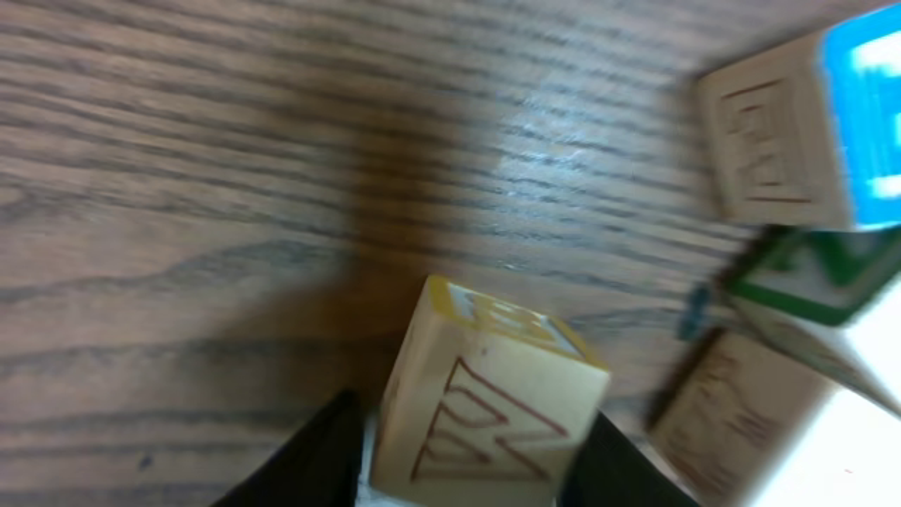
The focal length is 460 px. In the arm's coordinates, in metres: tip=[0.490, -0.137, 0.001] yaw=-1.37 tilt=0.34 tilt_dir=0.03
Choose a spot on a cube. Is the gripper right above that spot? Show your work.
Cube: pixel (803, 103)
Going straight down, the gripper lands at: (447, 416)
Error right in the picture ≈ 0.052 m
Error up in the picture ≈ 0.059 m
Picture right, in the arm's axes = (cos(yaw), sin(yaw)) = (cos(-1.37), sin(-1.37)) = (0.199, -0.980)
Picture up, in the arm's axes = (-sin(yaw), cos(yaw)) = (0.980, 0.199)
Move = error right × picture right + error up × picture up = 0.052 × (0.199, -0.980) + 0.059 × (0.980, 0.199) = (0.068, -0.039) m
New position = tip + move = (0.490, -0.137) + (0.068, -0.039) = (0.558, -0.176) m
Distance to move = √(0.068² + (-0.039)²) = 0.078 m
Lined up (within 0.02 m)? 0.078 ≥ 0.02, so no
